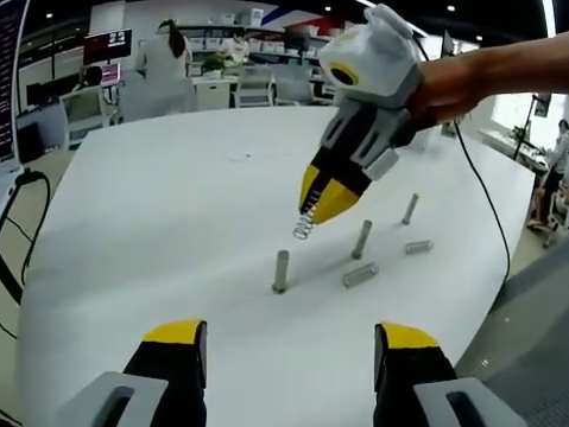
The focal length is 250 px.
Guess how far the point at [303, 93] is from the lens. Tell me briefly. From the lens, the point at [303, 93] is about 233.5 centimeters away.
Guess how far the point at [258, 10] is from the lens. Tell me briefly. From the lens, the point at [258, 10] is about 433.3 centimeters away.
Guess how far the point at [122, 180] is from the lens. Tell me briefly. From the lens, the point at [122, 180] is about 46.6 centimeters away.
Guess how far the point at [413, 121] is from the lens. Tell me briefly. From the lens, the point at [413, 121] is about 19.2 centimeters away.
